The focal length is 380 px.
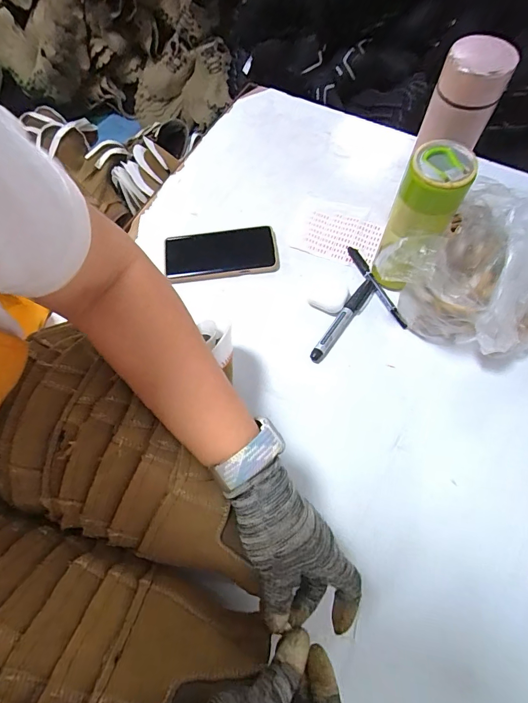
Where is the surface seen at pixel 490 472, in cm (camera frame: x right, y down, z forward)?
(26.2, 14.1, 44.0)

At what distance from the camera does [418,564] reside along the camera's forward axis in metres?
0.41

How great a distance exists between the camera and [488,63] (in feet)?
1.19

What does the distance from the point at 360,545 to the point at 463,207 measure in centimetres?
45.1

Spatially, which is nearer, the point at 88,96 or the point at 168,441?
the point at 168,441

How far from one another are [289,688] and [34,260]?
33.8 centimetres

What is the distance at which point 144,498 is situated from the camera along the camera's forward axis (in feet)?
1.00

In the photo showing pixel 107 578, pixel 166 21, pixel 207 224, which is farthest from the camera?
pixel 166 21

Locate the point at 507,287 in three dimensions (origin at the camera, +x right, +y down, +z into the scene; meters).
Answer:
(0.277, -0.073, 0.432)

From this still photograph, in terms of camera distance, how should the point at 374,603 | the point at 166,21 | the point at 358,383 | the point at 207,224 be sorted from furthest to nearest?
1. the point at 166,21
2. the point at 207,224
3. the point at 358,383
4. the point at 374,603

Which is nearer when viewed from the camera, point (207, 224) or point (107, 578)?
point (107, 578)

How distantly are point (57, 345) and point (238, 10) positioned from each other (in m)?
2.39

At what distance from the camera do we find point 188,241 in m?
0.57

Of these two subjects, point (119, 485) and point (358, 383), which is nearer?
point (119, 485)

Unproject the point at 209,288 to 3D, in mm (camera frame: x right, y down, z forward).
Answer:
(-80, -93, 558)

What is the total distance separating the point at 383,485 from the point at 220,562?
0.692 ft

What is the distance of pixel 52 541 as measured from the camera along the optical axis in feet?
1.06

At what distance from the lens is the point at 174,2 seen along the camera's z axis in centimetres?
163.4

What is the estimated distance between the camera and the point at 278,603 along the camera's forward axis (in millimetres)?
305

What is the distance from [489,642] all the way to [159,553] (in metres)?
0.35

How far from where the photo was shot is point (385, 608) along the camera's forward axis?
0.39m

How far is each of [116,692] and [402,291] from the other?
19.72 inches

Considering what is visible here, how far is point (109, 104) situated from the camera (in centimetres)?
196.0
